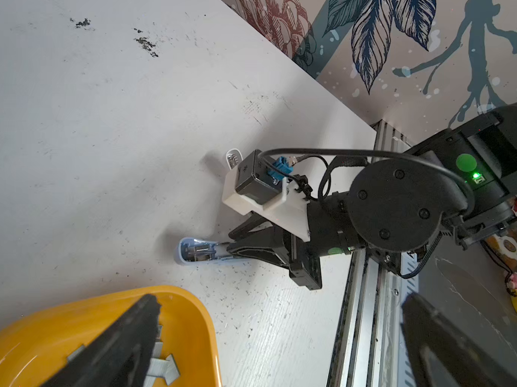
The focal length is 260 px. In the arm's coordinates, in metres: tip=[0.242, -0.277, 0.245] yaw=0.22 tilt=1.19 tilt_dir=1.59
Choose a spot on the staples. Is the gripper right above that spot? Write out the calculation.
Staples: at (162, 365)
Where the gripper would land: (177, 351)
Offset right in the image ≈ -0.012 m
Offset up in the image ≈ -0.011 m
Image right, in the arm's axes = (cos(yaw), sin(yaw)) = (cos(0.22), sin(0.22)) = (0.976, 0.218)
Image up, in the arm's axes = (-sin(yaw), cos(yaw)) = (-0.218, 0.976)
Move = offset right * image right + offset up * image up = -0.012 * (0.976, 0.218) + (-0.011) * (-0.218, 0.976) = (-0.009, -0.013) m
Target = tip + move = (0.242, -0.277) + (-0.009, -0.013) = (0.233, -0.290) m
Length of the move = sqrt((-0.009)^2 + (-0.013)^2) = 0.016 m
Lined up (within 0.02 m)? 0.016 < 0.02, so yes
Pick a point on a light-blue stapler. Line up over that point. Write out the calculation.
Light-blue stapler: at (194, 250)
Where the gripper would land: (177, 351)
Offset right in the image ≈ -0.003 m
Offset up in the image ≈ 0.091 m
Image right, in the arm's axes = (cos(yaw), sin(yaw)) = (cos(0.22), sin(0.22)) = (0.976, 0.218)
Image up, in the arm's axes = (-sin(yaw), cos(yaw)) = (-0.218, 0.976)
Move = offset right * image right + offset up * image up = -0.003 * (0.976, 0.218) + 0.091 * (-0.218, 0.976) = (-0.023, 0.088) m
Target = tip + move = (0.242, -0.277) + (-0.023, 0.088) = (0.219, -0.189) m
Length of the move = sqrt((-0.023)^2 + 0.088^2) = 0.091 m
Lined up to begin with (within 0.02 m)? 0.091 >= 0.02, so no
